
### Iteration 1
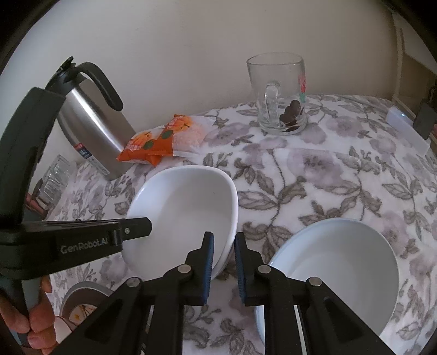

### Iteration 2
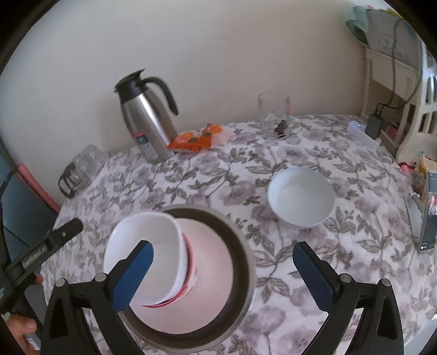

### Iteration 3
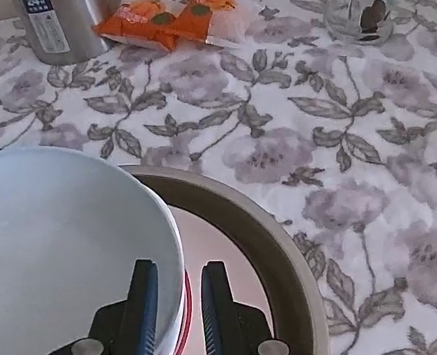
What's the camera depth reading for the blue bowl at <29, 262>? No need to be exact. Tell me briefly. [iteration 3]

Roughly 16 cm.

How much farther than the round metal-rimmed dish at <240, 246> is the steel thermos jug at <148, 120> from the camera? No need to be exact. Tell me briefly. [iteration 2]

Roughly 17 cm farther from the camera.

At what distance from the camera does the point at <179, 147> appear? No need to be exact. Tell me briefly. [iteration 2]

Its depth is about 45 cm.

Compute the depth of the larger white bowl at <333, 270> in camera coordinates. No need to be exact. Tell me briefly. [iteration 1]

That's 11 cm.

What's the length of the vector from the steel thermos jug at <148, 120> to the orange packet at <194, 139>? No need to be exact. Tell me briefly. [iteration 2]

Approximately 14 cm.

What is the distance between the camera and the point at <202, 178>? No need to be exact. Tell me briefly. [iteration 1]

It's about 16 cm away.

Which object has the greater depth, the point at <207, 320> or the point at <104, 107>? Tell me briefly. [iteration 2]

The point at <104, 107> is further away.

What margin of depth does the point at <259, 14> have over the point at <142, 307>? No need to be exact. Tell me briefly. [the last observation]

Around 37 cm, I think.

